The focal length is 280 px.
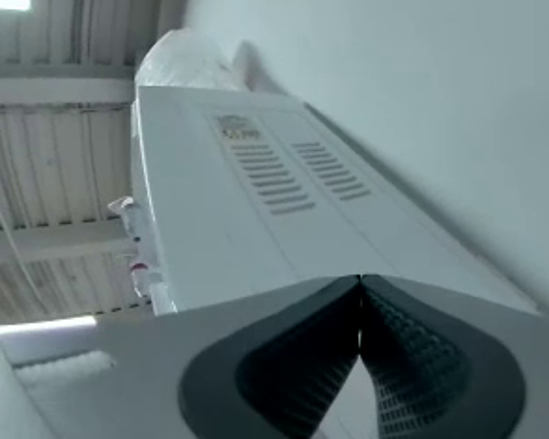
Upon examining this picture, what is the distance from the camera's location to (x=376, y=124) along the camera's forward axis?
364 millimetres

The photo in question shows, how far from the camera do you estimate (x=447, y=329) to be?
69 millimetres

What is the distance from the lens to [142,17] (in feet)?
6.123

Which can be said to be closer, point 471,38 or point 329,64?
point 471,38

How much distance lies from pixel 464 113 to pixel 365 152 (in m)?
0.166

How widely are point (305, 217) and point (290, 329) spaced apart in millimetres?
188

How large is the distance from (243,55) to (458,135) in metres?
0.664

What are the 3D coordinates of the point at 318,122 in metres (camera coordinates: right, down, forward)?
(0.067, -0.157, 0.444)

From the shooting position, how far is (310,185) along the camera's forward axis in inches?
12.05

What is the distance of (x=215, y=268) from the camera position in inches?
8.20

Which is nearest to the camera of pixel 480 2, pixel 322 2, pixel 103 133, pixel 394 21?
pixel 480 2

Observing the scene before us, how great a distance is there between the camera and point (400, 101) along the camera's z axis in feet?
1.047

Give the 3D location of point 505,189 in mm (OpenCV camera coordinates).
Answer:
(232, -18, 229)

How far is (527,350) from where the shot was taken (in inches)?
2.08

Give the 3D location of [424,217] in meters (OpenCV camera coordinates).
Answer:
(0.170, 0.005, 0.300)

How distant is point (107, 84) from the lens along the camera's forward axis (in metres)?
1.866

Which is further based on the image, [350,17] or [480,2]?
[350,17]

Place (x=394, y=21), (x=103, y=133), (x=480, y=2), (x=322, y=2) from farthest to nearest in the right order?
(x=103, y=133), (x=322, y=2), (x=394, y=21), (x=480, y=2)

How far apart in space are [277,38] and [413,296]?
635 mm

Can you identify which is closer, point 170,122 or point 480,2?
point 480,2

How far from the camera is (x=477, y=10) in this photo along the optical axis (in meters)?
0.195

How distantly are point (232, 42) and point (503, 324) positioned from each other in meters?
0.936

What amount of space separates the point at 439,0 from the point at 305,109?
0.943 feet
